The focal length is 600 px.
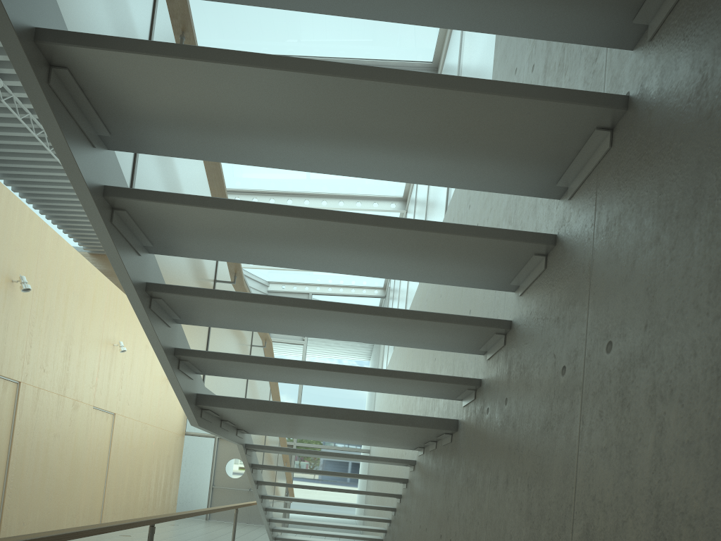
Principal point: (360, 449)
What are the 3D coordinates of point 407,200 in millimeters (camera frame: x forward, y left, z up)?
(10315, -807, 4296)

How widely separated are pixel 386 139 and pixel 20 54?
0.96m

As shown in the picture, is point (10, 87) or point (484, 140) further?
point (10, 87)

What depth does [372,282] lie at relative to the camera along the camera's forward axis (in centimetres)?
1517

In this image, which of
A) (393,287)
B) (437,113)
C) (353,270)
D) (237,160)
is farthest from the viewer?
(393,287)

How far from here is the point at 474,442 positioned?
9.77 feet

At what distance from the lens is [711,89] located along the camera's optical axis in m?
1.16

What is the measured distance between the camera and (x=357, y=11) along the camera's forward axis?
1.50m

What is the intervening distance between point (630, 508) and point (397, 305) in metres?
9.60

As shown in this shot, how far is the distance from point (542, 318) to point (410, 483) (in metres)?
3.60

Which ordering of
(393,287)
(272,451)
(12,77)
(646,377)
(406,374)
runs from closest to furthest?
(646,377), (406,374), (272,451), (12,77), (393,287)

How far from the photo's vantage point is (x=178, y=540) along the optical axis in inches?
390

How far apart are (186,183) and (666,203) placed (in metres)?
2.36

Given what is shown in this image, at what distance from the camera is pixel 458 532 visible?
3159mm

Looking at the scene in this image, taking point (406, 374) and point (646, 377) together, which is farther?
point (406, 374)

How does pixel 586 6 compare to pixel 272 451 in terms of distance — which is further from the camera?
pixel 272 451

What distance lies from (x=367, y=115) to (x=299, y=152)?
0.30 metres

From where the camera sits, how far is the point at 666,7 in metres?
1.37

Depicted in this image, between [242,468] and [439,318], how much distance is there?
43.3 ft

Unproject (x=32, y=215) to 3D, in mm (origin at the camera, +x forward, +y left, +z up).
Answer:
(7283, 3991, 2853)

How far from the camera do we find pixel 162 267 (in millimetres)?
2687

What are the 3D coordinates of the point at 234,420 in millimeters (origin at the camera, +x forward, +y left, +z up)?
(4073, 861, 200)

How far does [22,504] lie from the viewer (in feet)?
25.2
